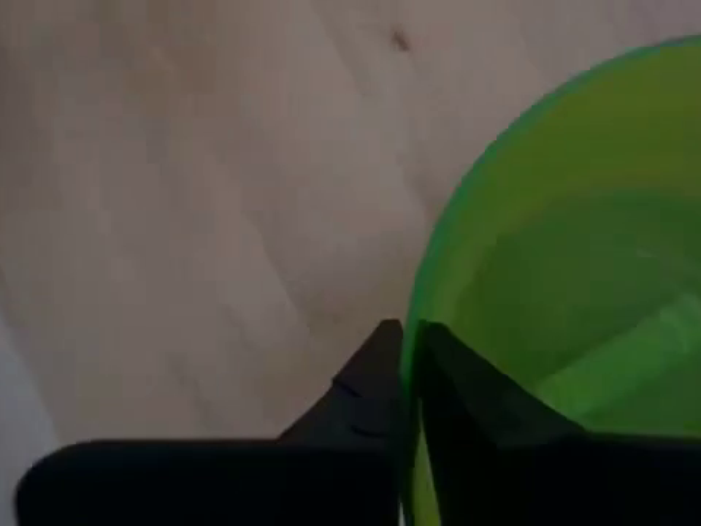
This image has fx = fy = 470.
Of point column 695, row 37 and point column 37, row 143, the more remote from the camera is point column 37, row 143.
